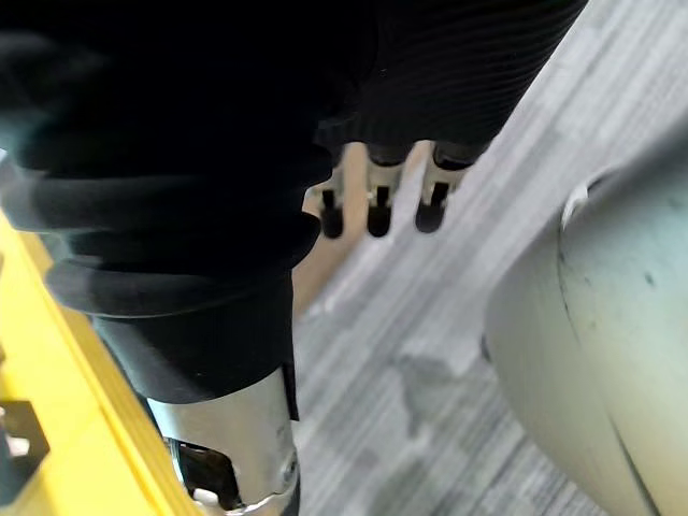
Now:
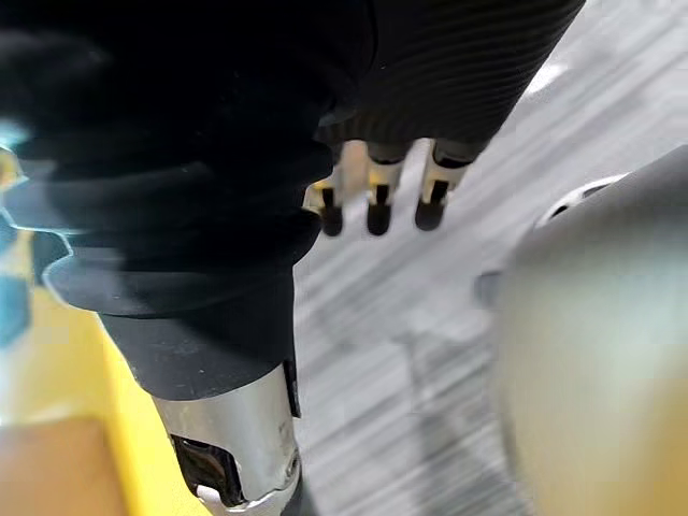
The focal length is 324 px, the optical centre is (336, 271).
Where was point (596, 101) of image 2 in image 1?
[532, 135]
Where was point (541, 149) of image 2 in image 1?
[502, 190]
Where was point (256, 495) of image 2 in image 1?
on the gripper
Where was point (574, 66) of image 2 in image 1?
hidden
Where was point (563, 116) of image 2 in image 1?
[509, 156]
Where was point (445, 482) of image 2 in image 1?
out of view
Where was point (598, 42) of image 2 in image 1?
hidden
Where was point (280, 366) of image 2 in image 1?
on the gripper
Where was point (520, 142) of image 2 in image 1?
[481, 189]
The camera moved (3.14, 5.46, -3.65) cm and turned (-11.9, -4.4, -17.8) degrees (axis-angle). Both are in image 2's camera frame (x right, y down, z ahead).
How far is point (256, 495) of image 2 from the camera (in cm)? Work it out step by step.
Match in image 1: it moves with the camera, so can't triangulate
Estimated depth ~ 8.5 cm
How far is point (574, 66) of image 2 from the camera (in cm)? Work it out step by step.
Match in image 1: hidden, so can't triangulate
Estimated depth ~ 54.2 cm
